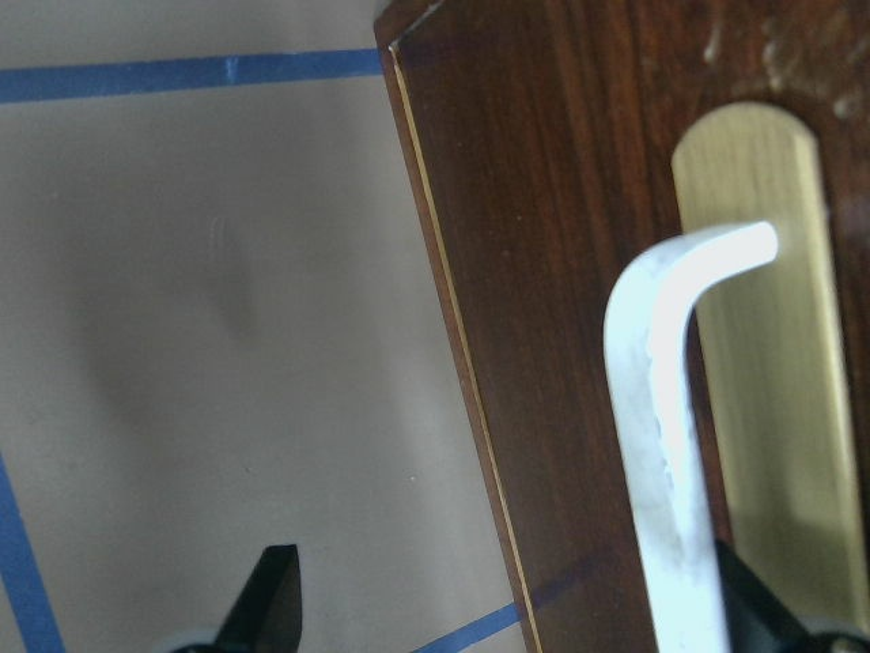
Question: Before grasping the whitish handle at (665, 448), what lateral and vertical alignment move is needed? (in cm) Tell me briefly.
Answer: Correction is 2.7 cm to the right and 4.2 cm up.

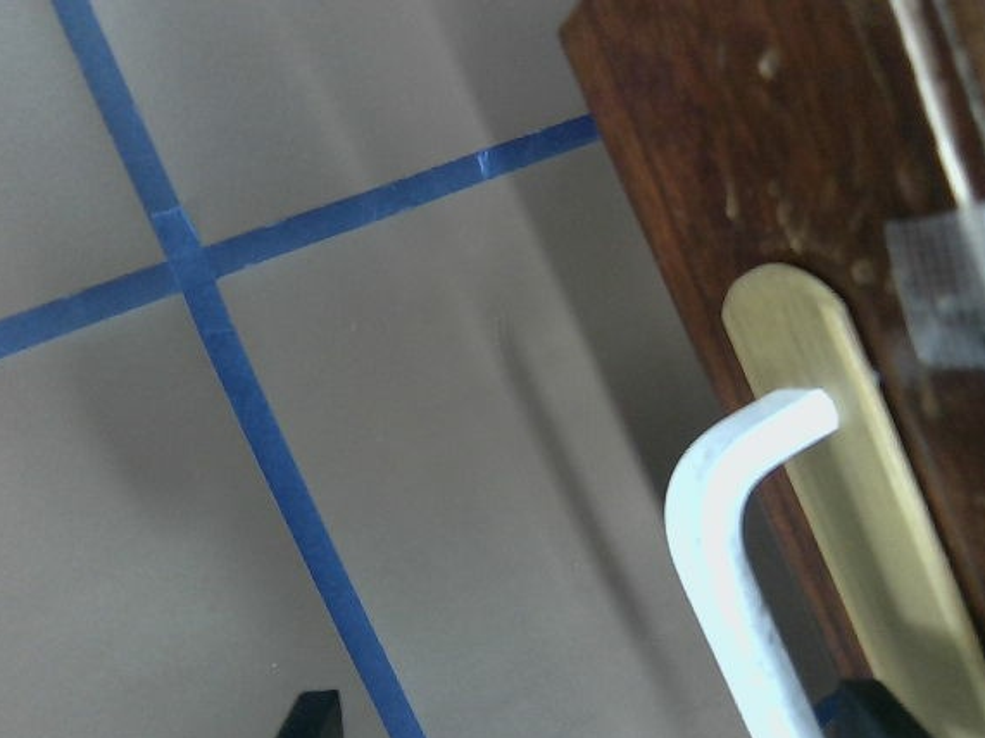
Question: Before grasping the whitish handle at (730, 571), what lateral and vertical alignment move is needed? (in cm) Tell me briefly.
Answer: Correction is 2.6 cm to the right and 3.1 cm up.

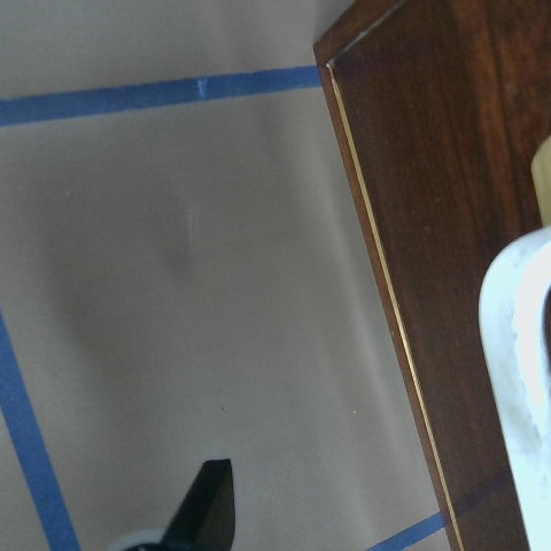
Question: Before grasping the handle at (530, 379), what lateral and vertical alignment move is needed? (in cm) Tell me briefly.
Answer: Correction is 3.0 cm to the right and 3.8 cm up.

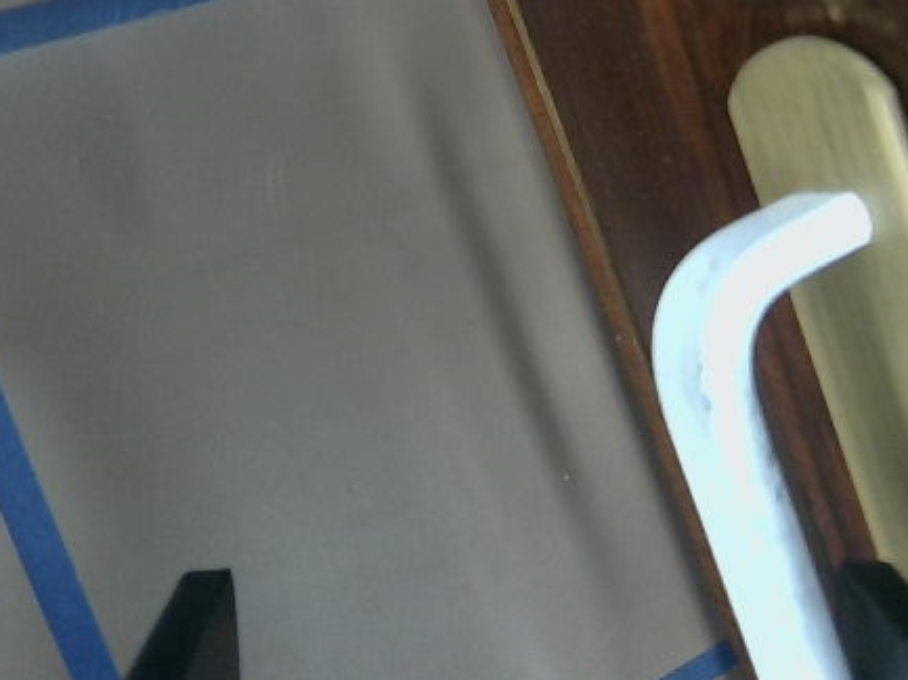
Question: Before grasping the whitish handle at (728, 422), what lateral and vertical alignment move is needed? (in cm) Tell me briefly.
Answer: Correction is 2.6 cm to the right and 3.5 cm up.

